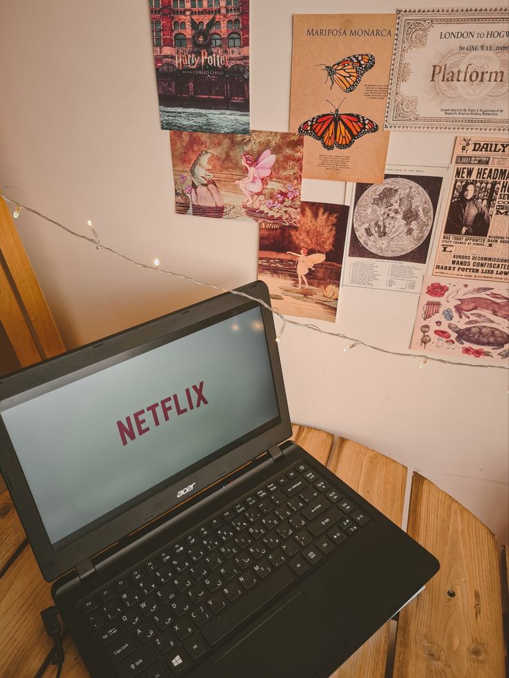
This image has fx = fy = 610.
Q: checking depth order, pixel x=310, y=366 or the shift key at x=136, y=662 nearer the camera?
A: the shift key at x=136, y=662
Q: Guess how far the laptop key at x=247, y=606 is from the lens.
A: roughly 0.507 metres
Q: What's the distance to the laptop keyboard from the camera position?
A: roughly 0.524 metres
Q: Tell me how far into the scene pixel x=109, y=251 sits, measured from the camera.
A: roughly 0.683 metres
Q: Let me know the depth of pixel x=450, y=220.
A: roughly 0.553 metres
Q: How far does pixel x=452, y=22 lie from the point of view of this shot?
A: roughly 0.485 metres
